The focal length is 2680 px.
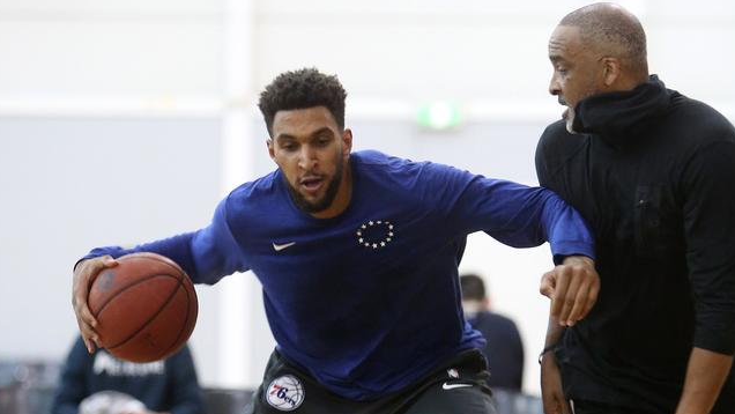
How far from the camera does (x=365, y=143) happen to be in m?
26.2

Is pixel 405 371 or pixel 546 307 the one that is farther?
pixel 546 307

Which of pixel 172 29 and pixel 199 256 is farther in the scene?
pixel 172 29

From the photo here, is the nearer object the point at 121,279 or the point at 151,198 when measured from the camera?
the point at 121,279

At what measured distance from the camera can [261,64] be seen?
87.3ft

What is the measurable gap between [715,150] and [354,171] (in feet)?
6.15

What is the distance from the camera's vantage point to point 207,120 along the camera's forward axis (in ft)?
87.7

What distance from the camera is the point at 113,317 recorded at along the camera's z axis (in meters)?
9.78

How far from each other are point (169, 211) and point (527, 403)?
34.7 feet

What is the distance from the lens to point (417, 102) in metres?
26.5

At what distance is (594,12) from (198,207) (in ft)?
58.7

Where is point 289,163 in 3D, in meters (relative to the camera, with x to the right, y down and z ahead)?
(-0.28, -0.15, 9.47)

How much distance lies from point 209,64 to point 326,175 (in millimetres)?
17445

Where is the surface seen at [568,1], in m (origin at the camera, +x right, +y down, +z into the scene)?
(1.98, -2.03, 26.45)

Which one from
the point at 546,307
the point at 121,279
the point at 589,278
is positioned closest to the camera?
the point at 589,278

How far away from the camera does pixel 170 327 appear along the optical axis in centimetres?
1006

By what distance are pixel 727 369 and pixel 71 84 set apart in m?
19.2

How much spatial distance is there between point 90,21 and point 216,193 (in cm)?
222

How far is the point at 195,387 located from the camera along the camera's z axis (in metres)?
14.9

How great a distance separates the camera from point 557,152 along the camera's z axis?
30.0 ft

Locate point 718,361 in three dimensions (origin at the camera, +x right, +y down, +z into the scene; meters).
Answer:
(1.08, 0.47, 8.23)

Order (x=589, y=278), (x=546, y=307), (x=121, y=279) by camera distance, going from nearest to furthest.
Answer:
(x=589, y=278)
(x=121, y=279)
(x=546, y=307)

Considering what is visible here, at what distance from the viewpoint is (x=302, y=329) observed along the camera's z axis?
32.2ft
